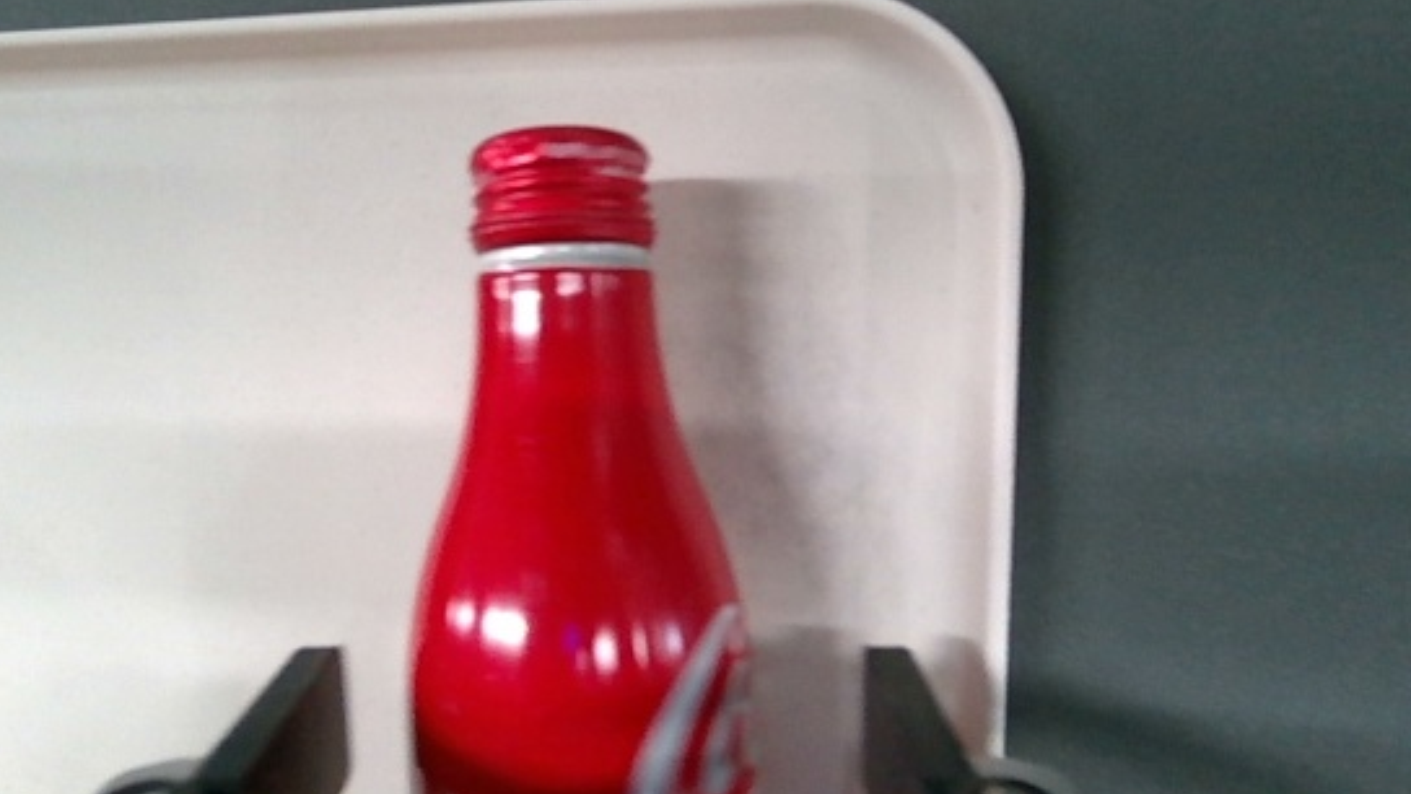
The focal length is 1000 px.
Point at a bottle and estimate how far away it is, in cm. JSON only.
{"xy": [582, 618], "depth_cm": 13.6}
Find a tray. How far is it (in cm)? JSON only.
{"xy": [128, 359], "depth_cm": 21.1}
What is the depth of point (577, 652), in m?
0.14
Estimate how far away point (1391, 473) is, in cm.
15.4
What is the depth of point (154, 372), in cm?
20.9
